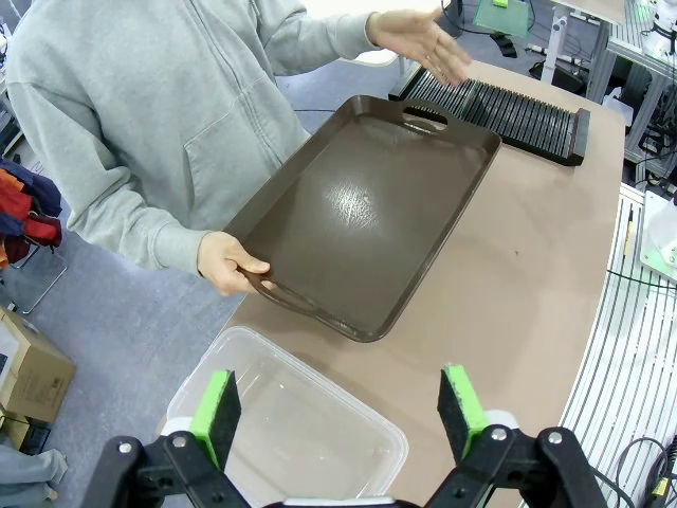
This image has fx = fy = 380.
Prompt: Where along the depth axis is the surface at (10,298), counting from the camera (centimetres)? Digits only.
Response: 194.1

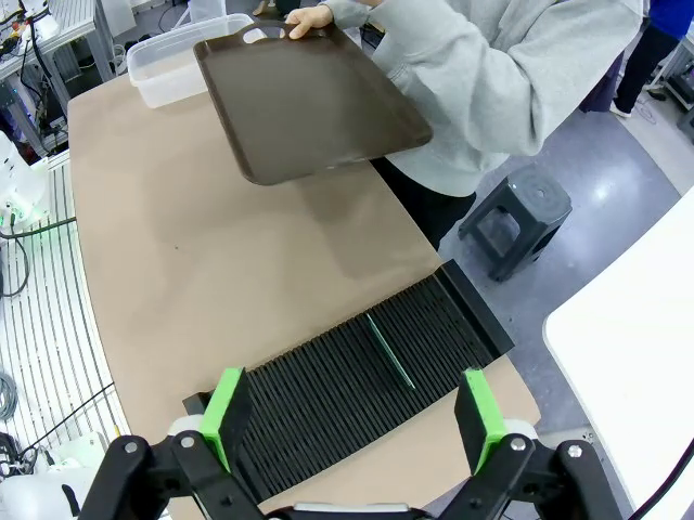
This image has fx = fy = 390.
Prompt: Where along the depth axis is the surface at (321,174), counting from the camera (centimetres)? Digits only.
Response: 74.0

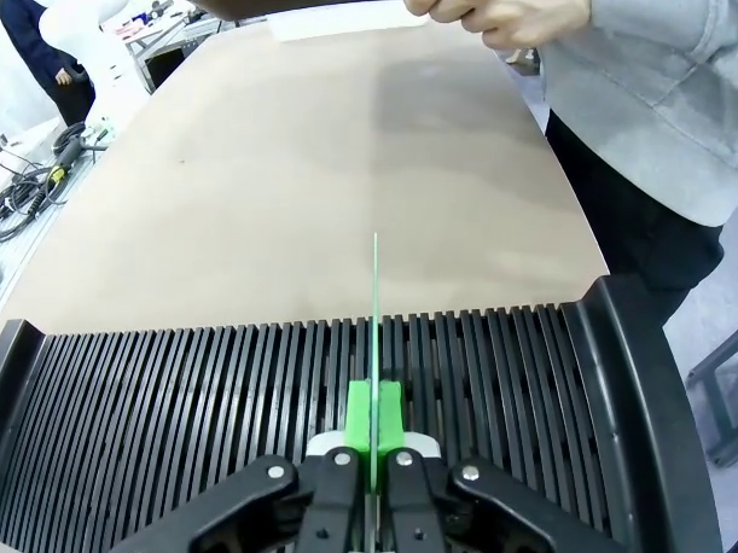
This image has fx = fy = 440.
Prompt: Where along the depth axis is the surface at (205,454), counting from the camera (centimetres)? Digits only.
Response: 21.8

